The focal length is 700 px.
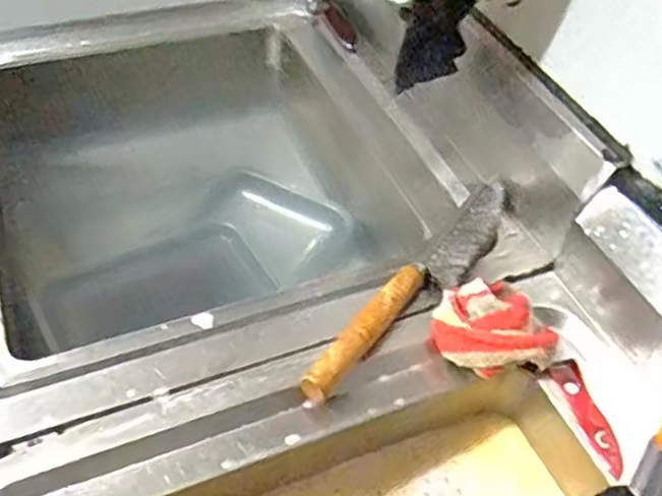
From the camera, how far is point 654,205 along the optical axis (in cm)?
60.8

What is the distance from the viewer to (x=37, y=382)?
0.561 metres

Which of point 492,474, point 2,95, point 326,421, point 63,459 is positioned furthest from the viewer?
point 2,95

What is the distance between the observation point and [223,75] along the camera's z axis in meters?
1.079

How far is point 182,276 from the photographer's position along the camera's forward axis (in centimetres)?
84.4

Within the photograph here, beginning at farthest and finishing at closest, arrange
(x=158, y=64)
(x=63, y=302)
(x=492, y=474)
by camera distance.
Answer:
(x=158, y=64) → (x=63, y=302) → (x=492, y=474)

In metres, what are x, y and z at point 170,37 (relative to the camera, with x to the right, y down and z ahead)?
(-0.229, -0.301, 1.001)

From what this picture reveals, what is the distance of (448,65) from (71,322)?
49.7cm

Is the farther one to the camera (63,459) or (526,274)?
(526,274)

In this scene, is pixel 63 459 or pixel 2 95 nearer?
pixel 63 459

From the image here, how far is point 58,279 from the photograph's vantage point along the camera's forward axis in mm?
773

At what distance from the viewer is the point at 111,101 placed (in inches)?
39.99

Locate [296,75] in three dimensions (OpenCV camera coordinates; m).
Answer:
(-0.055, -0.272, 1.106)

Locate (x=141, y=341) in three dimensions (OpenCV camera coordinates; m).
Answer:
(-0.161, 0.079, 0.597)

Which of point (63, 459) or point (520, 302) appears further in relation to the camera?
point (520, 302)

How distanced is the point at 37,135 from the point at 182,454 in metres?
0.582

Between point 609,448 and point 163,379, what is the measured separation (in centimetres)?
37.0

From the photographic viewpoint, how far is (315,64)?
1088 millimetres

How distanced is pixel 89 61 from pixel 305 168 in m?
0.353

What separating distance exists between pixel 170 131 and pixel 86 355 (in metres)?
0.526

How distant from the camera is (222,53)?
3.452ft

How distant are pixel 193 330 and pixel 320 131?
0.572 metres

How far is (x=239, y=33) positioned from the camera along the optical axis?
103.9 centimetres
